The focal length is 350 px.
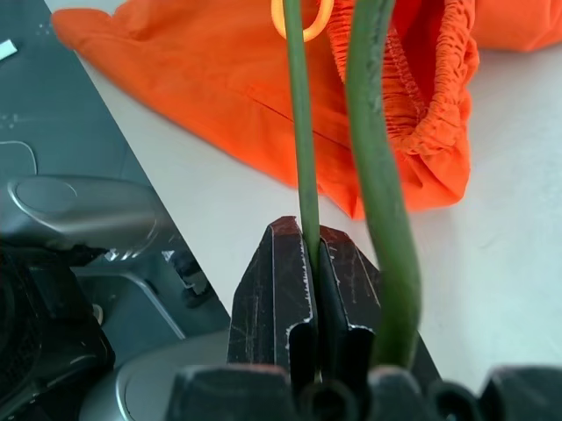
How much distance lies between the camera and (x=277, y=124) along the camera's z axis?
21.0 cm

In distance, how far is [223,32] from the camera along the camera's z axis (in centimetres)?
24.5

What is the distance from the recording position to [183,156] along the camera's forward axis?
0.750 ft

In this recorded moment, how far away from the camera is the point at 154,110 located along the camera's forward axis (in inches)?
9.63

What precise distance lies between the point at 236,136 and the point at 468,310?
16.1 centimetres

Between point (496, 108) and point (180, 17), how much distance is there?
0.749 feet

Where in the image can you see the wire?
[302, 158]

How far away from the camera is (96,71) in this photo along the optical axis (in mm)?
251

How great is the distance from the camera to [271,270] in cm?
6.7

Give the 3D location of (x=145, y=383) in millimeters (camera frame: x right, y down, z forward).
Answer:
(-101, 134, 261)

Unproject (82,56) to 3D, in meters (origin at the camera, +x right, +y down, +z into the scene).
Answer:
(-0.142, -0.112, 0.249)

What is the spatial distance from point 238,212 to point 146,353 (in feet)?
0.537

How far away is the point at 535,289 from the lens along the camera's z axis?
6.96 inches

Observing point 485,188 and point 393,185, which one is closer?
point 393,185

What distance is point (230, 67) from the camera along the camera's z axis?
234mm

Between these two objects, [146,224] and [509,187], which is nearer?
[509,187]

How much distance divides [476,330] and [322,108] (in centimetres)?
14.8

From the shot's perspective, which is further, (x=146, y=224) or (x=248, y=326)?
(x=146, y=224)
